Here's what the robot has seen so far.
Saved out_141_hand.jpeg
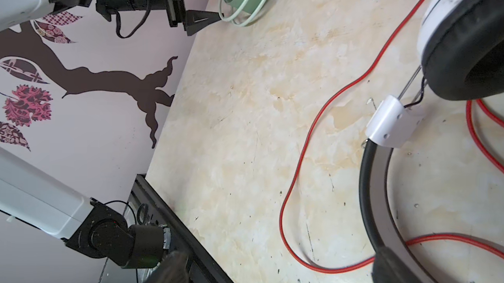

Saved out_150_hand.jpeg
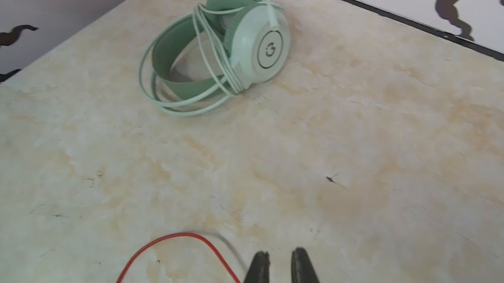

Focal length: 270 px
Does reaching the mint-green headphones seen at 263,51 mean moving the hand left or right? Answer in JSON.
{"result": "left"}
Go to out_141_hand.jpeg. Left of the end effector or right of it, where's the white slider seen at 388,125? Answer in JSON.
{"result": "right"}
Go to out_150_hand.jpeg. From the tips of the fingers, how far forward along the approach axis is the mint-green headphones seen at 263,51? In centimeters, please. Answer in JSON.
{"result_cm": 28.9}
